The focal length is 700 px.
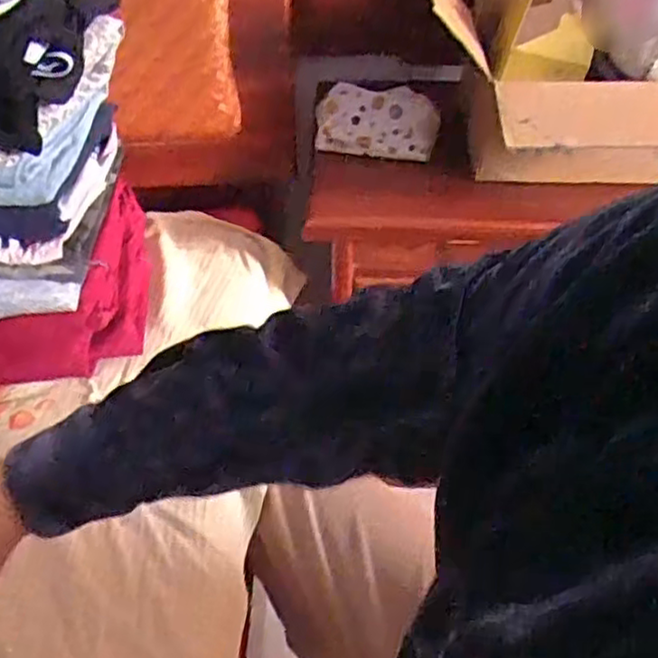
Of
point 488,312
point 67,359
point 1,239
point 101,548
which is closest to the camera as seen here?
point 488,312

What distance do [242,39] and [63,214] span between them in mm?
448

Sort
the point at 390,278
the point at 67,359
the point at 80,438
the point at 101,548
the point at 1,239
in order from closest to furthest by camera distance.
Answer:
the point at 80,438 < the point at 101,548 < the point at 1,239 < the point at 67,359 < the point at 390,278

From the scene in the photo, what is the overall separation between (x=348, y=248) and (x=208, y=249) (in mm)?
166

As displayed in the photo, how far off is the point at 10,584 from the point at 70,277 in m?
0.267

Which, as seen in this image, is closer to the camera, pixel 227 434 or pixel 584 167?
pixel 227 434

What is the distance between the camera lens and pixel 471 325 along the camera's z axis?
0.303 meters

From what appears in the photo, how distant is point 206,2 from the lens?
2.231 ft

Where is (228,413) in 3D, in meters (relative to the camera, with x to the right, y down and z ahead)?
(-0.058, 0.049, 0.401)

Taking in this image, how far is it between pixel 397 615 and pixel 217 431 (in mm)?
264

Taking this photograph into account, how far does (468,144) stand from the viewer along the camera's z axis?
725mm

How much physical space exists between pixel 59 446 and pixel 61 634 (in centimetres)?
17.8

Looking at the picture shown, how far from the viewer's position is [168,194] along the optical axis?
839 millimetres

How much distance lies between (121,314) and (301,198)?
26.9 centimetres

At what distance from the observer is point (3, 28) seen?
0.492 meters

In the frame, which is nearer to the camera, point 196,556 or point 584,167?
point 196,556

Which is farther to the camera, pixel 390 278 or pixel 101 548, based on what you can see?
pixel 390 278

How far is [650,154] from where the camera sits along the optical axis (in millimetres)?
624

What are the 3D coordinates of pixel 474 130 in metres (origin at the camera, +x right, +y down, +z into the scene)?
(0.147, -0.201, 0.716)

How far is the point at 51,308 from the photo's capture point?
0.628m

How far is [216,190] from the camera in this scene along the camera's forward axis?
0.835m

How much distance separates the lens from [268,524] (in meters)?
0.591

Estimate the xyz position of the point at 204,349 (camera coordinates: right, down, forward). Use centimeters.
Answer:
(-7.6, 1.2, 42.8)
